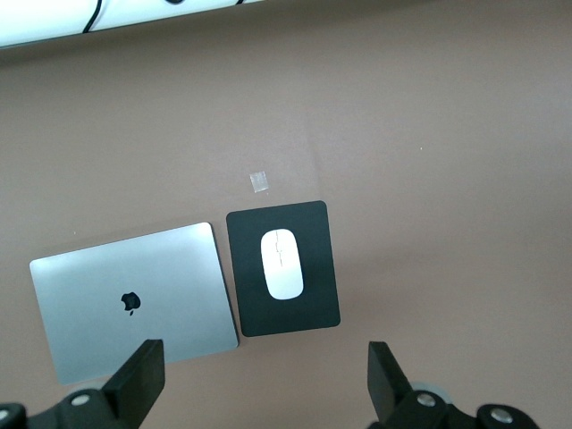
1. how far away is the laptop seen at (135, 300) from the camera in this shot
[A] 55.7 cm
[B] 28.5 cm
[A]
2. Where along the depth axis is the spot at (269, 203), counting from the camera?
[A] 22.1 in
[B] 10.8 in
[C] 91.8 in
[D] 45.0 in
[A]
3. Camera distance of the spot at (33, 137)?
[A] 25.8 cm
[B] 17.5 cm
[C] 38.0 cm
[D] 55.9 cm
[D]
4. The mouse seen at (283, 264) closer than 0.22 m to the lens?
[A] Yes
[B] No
[B]
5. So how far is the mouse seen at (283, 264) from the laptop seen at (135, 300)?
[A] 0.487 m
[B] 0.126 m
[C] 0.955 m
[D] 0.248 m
[D]
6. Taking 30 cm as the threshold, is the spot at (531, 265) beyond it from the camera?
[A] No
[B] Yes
[B]
